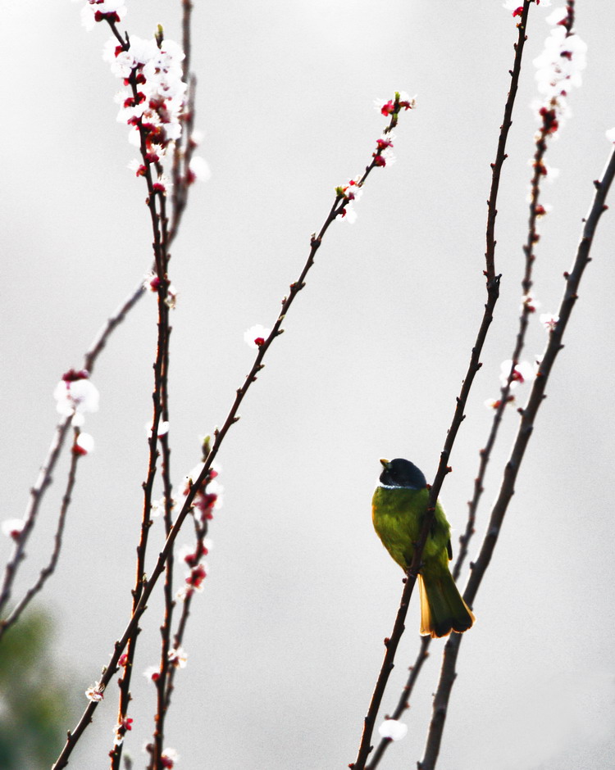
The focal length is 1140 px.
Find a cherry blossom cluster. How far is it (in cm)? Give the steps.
Location: (150, 97)
Edges: (143, 39), (160, 192)
Size in pixels = √((160 - 143)² + (192 - 39)²) = 154 px
Real size ≈ 16.0 cm
Depth = focal length · real size / size in pixels = 1140 · 16.0 / 154 = 118.4 cm
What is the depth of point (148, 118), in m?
1.19
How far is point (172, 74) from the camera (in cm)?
118.9
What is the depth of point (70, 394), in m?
1.11
